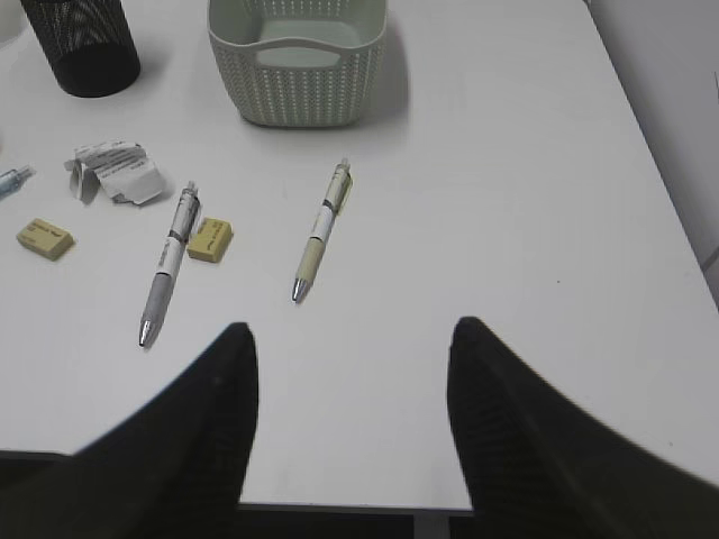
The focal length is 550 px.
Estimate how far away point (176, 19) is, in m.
0.60
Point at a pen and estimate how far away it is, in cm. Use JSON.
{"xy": [188, 207], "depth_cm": 42.7}
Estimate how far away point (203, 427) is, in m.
0.08
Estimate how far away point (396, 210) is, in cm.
44.4
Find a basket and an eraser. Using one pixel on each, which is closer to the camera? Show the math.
Basket: at (298, 61), depth ≈ 46.4 cm
Eraser: at (43, 238), depth ≈ 40.1 cm
Compare the depths: 40.1 < 46.4
Closer: eraser
